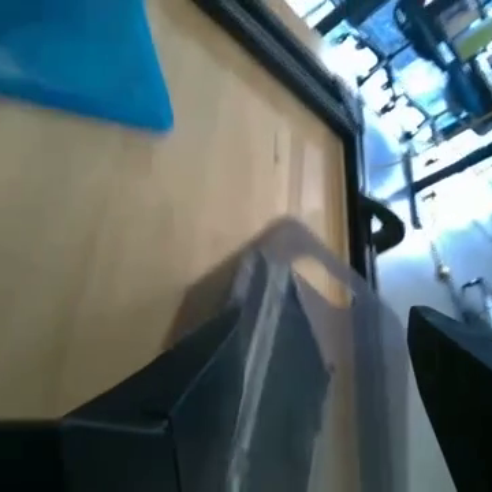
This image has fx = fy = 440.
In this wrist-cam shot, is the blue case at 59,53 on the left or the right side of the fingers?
Left

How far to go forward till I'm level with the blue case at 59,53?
0.198 metres

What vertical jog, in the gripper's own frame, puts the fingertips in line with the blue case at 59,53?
Up: 0.072 metres

